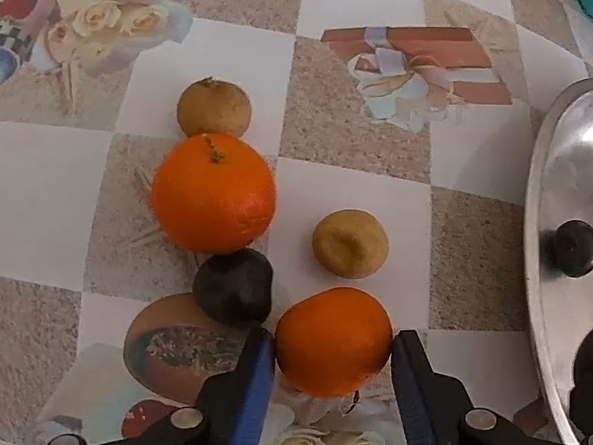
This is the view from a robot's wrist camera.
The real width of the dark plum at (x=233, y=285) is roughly 1.0 inches.
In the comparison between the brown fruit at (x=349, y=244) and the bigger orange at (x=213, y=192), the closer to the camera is the bigger orange.
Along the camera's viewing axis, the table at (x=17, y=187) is 5.0 inches out.
